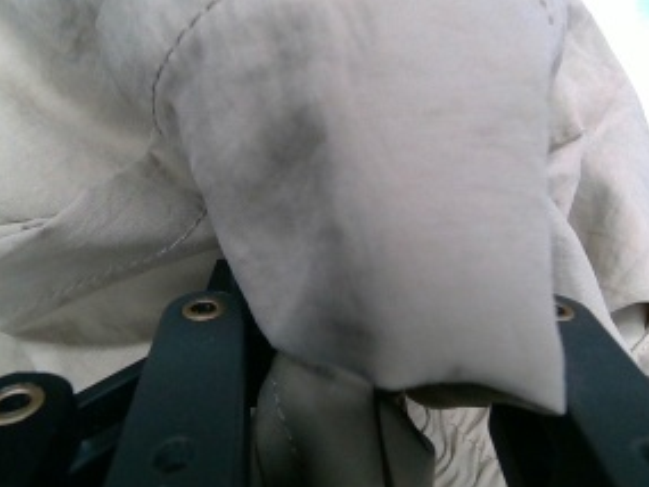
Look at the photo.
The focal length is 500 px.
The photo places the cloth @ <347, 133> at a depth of 7cm.
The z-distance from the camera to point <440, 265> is 6cm.
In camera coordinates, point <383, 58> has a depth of 7cm.
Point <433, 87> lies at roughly 7cm from the camera.
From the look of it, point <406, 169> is 7cm from the camera.
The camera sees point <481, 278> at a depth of 6cm.
